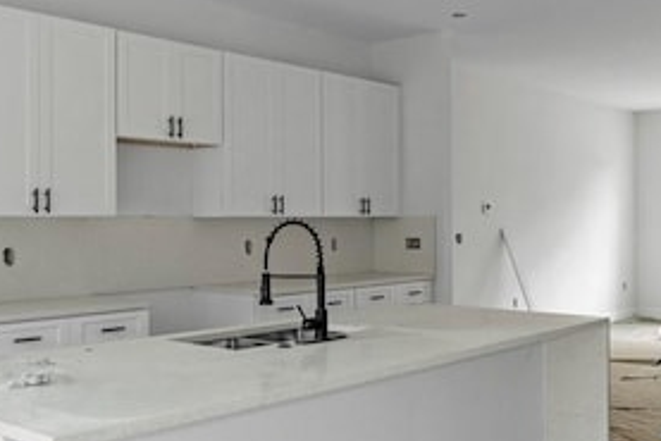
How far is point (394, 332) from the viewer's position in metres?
3.19

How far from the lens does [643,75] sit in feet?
25.3

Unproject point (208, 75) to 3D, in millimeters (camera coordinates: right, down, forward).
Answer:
(-739, -889, 5065)

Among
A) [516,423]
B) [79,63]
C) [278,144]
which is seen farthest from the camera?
[278,144]

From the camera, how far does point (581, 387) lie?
11.7 ft

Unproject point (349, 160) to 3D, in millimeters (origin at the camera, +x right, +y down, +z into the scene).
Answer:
(146, -437, 6043)

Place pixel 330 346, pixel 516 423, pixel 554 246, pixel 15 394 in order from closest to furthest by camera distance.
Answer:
pixel 15 394, pixel 330 346, pixel 516 423, pixel 554 246

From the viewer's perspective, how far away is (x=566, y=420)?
3.60 metres

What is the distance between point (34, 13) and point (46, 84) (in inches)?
14.6

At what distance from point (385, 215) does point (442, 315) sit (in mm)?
2742

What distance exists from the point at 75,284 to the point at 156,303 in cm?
51

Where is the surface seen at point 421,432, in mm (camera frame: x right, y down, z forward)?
(327, 762, 2937)

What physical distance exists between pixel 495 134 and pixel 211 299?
3860 millimetres

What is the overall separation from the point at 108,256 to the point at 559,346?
2698mm

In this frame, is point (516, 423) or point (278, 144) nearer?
point (516, 423)

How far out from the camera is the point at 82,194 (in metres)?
4.43

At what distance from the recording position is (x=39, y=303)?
4.37 meters

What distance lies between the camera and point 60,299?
15.1 feet

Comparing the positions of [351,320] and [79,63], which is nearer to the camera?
[351,320]

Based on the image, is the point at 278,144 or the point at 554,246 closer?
the point at 278,144

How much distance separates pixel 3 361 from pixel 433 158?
14.2ft

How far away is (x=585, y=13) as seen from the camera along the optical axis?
5484 millimetres

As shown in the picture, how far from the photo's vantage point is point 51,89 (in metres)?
4.29
